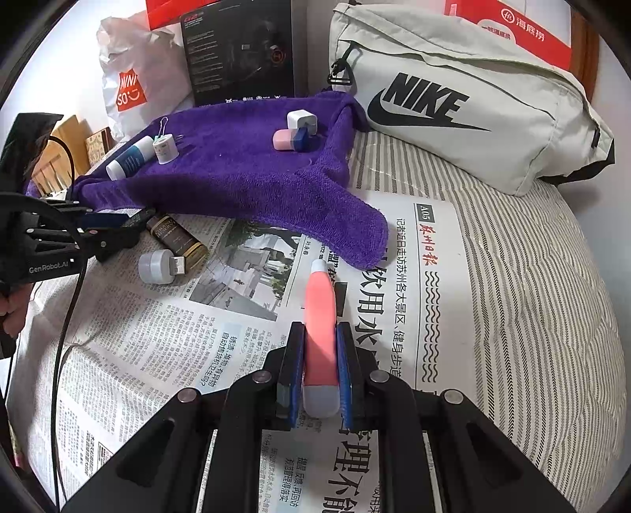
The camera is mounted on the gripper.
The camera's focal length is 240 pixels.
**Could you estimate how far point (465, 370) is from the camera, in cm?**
10.8

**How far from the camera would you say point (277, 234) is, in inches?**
6.7

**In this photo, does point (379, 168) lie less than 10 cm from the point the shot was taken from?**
No.

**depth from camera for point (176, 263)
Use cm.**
14.2

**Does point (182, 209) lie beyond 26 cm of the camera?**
No.

